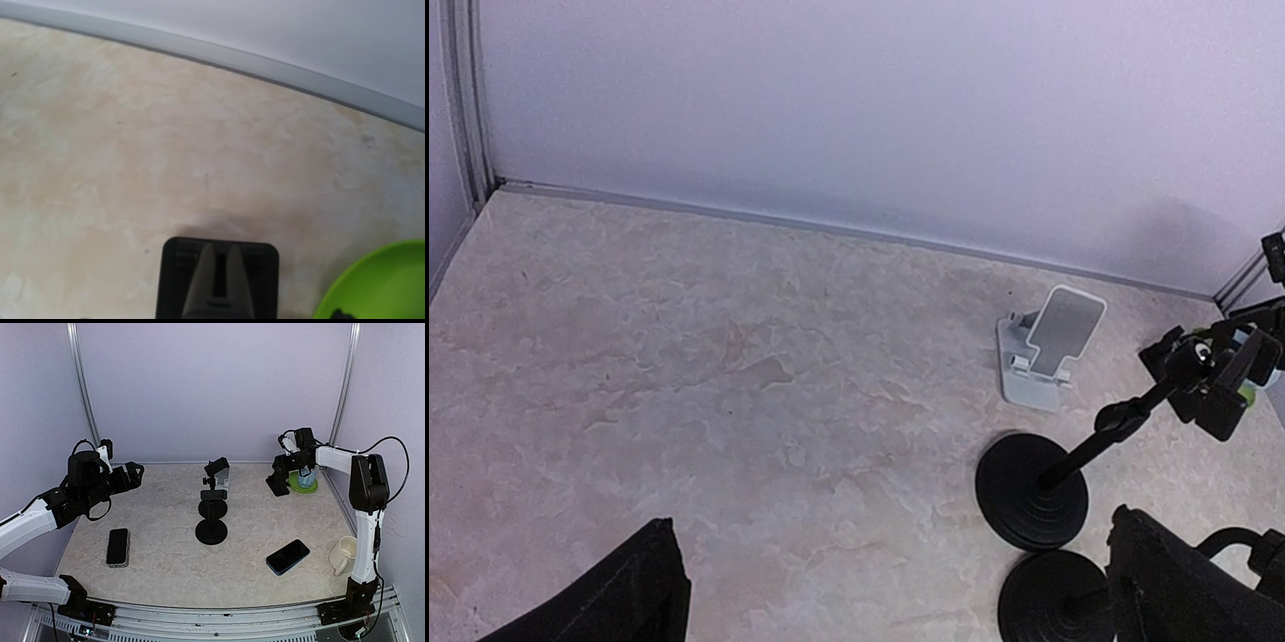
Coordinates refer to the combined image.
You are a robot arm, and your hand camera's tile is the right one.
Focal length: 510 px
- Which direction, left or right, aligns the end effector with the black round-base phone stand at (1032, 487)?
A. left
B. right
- B
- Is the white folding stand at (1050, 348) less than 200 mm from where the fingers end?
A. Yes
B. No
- B
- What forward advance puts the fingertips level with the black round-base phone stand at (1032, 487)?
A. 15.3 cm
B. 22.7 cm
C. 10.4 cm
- B
